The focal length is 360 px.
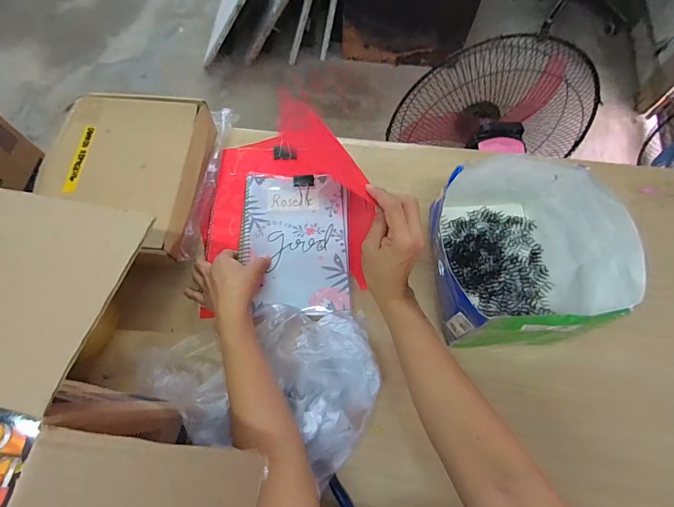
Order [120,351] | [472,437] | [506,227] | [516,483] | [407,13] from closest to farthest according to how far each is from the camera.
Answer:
1. [516,483]
2. [472,437]
3. [120,351]
4. [506,227]
5. [407,13]

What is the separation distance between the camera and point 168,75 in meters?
2.103

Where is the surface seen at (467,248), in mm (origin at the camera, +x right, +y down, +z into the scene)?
(199, -6, 580)

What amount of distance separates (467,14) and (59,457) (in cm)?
215.1

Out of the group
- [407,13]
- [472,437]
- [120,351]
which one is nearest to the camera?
[472,437]

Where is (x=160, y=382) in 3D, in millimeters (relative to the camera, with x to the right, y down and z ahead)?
(-195, 142, 382)

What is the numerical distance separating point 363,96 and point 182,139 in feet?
4.832

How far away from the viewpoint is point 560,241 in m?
0.553

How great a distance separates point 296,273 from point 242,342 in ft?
0.519

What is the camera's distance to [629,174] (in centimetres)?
67.3

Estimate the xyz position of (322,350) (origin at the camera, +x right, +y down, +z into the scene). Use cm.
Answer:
(-1.9, 11.9, 43.8)

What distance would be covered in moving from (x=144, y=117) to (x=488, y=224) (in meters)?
0.586

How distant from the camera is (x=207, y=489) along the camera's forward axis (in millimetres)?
265

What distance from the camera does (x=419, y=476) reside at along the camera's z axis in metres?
0.469

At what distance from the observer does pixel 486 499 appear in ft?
1.059

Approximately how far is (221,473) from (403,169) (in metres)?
0.528

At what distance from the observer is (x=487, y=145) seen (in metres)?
0.775

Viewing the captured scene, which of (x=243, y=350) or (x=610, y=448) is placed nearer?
(x=243, y=350)

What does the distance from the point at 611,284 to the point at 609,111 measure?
86.45 inches

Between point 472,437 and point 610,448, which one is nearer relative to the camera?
point 472,437

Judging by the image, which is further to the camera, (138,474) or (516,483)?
(516,483)

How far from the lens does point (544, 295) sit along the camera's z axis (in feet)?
1.828

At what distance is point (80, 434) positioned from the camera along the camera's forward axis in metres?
0.221
